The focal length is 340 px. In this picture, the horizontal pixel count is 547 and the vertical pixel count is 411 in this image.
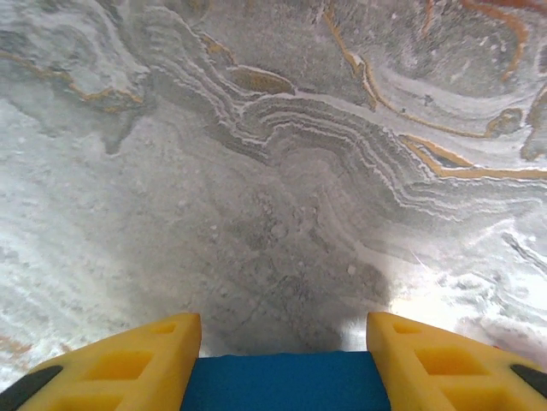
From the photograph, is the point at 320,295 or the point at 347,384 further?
the point at 320,295

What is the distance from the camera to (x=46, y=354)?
0.329ft

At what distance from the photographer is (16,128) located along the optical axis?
0.084 metres

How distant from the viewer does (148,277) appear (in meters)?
0.095

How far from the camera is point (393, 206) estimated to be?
9.2cm

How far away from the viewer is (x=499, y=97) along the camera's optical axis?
0.086 meters

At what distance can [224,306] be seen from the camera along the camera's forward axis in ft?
0.322

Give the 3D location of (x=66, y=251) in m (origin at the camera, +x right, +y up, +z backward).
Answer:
(-0.059, -0.013, -0.093)

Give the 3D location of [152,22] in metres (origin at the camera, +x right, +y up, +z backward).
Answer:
(-0.030, 0.044, -0.079)

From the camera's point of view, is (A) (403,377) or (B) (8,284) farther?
(B) (8,284)

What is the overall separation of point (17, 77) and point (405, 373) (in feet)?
0.363

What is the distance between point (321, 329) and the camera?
0.332ft

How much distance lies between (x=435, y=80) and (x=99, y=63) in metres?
0.084

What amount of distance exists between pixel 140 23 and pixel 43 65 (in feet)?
0.086

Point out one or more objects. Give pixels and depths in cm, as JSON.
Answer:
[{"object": "blue lego", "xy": [286, 380], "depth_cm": 7.7}]

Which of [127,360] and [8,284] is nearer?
[127,360]

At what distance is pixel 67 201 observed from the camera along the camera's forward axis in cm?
8.9
